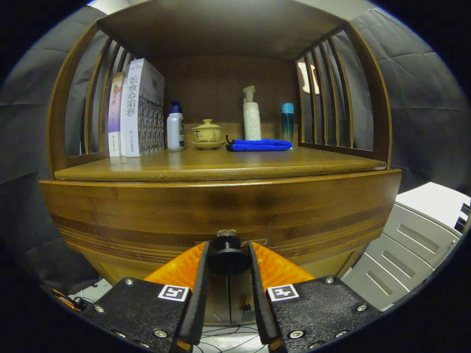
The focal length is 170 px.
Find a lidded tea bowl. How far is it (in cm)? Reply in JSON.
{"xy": [207, 134], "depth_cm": 38.8}
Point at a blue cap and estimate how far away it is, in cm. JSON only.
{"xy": [175, 107], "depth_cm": 36.9}
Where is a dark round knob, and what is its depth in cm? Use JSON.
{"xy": [228, 253], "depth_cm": 12.7}
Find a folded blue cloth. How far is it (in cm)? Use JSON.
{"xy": [260, 142], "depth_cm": 36.3}
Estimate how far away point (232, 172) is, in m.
0.179
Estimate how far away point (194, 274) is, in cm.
9.1
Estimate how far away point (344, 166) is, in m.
0.188
